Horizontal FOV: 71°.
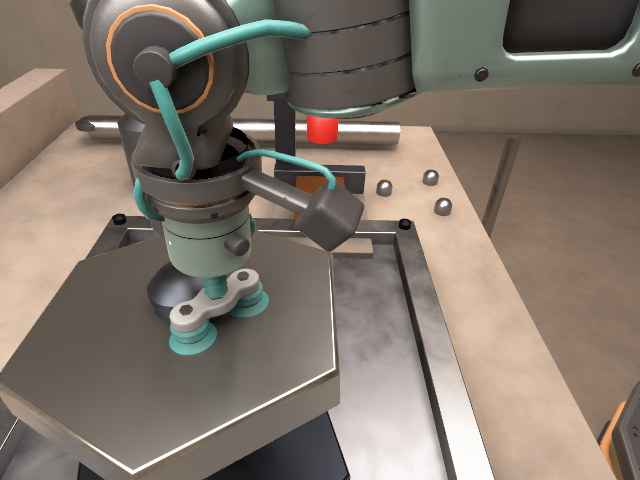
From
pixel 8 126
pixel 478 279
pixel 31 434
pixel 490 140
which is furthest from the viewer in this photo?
pixel 490 140

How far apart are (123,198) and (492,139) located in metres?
2.199

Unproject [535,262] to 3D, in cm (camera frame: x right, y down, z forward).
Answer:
(80.2, 8.4, 166.5)

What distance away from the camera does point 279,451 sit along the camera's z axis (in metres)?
0.463

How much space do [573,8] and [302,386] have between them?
0.778 feet

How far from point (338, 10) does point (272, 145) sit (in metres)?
0.983

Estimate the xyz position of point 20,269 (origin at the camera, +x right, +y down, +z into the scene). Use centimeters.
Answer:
(-49.0, 4.8, 73.2)

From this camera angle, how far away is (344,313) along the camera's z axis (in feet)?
2.156

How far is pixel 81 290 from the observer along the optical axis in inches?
14.17

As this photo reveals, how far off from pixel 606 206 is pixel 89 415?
88.72 inches

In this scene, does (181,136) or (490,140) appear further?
(490,140)

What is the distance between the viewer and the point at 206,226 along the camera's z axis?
0.812ft

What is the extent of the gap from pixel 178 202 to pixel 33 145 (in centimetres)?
102.2

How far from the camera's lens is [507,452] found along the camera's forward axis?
508mm

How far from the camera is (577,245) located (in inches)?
69.20

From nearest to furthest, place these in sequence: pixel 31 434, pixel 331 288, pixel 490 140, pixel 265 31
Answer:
pixel 265 31, pixel 331 288, pixel 31 434, pixel 490 140

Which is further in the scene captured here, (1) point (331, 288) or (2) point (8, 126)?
(2) point (8, 126)

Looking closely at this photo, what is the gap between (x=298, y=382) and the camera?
0.917ft

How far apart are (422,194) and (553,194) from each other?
1410mm

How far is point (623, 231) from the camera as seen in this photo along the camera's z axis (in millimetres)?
1845

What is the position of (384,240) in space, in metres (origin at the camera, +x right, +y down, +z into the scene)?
(0.114, 0.001, 0.788)

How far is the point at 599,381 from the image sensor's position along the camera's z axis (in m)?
1.248

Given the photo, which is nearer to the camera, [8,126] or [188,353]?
[188,353]
